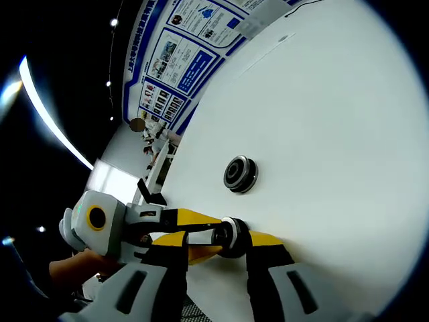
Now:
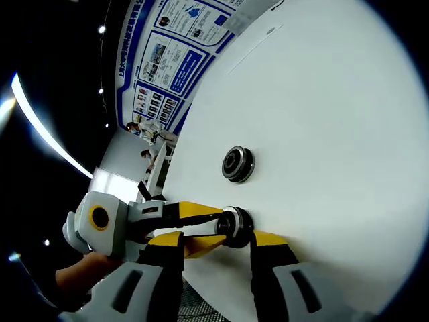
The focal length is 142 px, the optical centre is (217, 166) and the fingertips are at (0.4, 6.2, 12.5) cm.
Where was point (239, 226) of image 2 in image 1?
[236, 238]
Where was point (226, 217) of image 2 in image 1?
[224, 227]
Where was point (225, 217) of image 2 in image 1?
[223, 227]
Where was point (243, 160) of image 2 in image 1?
[246, 171]
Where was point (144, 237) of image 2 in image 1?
[140, 239]
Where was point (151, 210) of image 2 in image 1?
[149, 214]
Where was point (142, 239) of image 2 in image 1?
[138, 242]
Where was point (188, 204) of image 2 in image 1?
[186, 212]
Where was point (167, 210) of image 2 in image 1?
[165, 215]
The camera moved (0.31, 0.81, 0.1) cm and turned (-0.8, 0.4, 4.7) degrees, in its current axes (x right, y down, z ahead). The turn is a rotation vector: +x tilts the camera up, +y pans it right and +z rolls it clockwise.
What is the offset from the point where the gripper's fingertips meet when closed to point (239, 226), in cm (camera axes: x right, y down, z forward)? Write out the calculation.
In image 1: (236, 238)
Lens distortion: small
Corrected for the turn = (236, 238) rotated by (0.8, -0.4, -4.7) degrees = (241, 234)
Parallax in y = 234 - 226 = 8 px, too small to triangulate
Estimated depth: about 12.0 cm
Right of the camera: about 2.0 cm
Down from the camera: about 5.5 cm
From the fingertips = (right, down, depth) - fingertips = (2.0, 5.5, 12.0) - (0.4, 6.2, 12.5) = (1.6, -0.7, -0.5) cm
If I closed now, would that point be between the fingertips? yes
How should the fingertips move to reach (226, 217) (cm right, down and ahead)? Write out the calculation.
In image 1: (224, 227)
Lens distortion: small
Corrected for the turn = (224, 227) rotated by (0.8, -0.4, -4.7) degrees = (228, 224)
Parallax in y = 224 - 217 = 7 px, too small to triangulate
Estimated depth: about 13.4 cm
Right of the camera: about 0.9 cm
Down from the camera: about 5.1 cm
From the fingertips = (right, down, depth) - fingertips = (0.9, 5.1, 13.4) - (0.4, 6.2, 12.5) = (0.5, -1.1, 0.9) cm
If I closed now, would that point be between the fingertips? maybe
